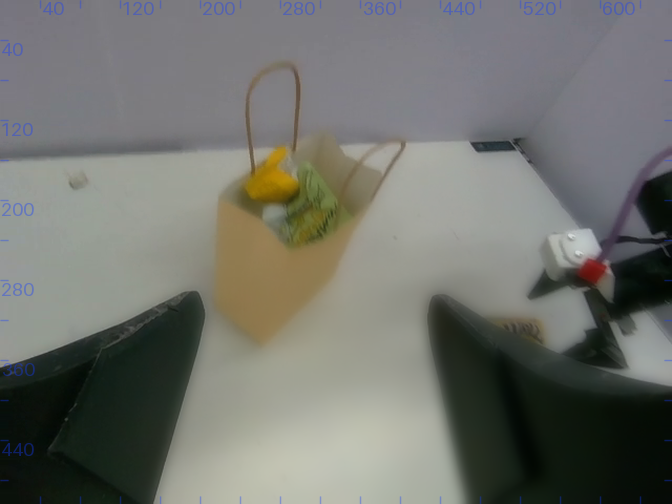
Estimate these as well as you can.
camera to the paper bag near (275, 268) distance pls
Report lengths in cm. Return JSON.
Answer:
{"result_cm": 36}
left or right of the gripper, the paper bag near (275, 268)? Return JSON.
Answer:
{"result": "left"}
